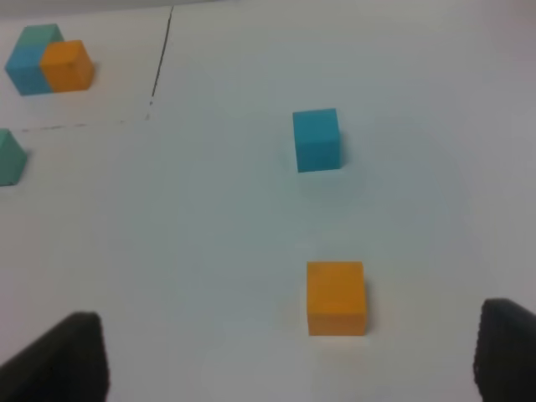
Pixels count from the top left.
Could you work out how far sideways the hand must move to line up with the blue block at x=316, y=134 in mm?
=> right 49
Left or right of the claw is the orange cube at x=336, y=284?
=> right
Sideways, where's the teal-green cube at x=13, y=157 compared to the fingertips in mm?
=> left 229
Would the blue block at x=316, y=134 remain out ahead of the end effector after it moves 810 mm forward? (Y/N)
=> N
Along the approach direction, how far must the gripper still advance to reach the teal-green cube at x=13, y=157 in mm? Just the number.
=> 364
